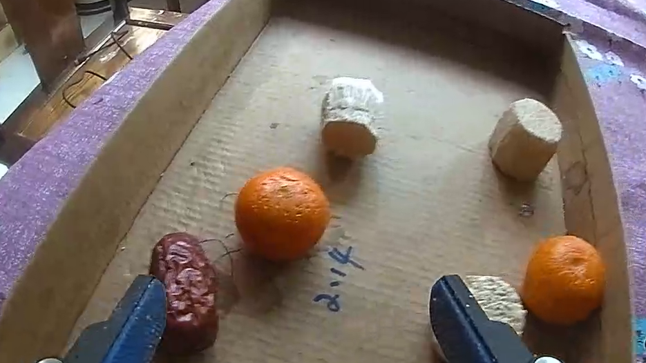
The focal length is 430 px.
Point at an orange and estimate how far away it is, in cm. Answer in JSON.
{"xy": [282, 213], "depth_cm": 14.7}
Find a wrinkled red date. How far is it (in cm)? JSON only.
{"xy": [179, 260], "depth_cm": 13.6}
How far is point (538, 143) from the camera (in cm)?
17.7
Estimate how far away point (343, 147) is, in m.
0.19
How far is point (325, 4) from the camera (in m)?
0.28
